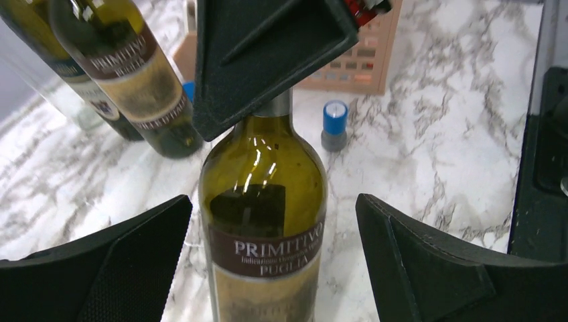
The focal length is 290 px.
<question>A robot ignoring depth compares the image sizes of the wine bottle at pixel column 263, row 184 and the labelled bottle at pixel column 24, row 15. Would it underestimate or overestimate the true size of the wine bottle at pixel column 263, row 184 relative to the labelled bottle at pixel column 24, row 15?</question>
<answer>Overestimate</answer>
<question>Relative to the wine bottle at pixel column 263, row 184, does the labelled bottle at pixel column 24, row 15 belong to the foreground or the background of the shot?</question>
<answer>The background</answer>
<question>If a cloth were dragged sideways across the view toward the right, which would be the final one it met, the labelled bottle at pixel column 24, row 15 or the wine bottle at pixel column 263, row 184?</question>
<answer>The wine bottle</answer>
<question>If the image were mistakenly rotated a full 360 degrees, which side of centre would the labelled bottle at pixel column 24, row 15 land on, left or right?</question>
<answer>Left</answer>
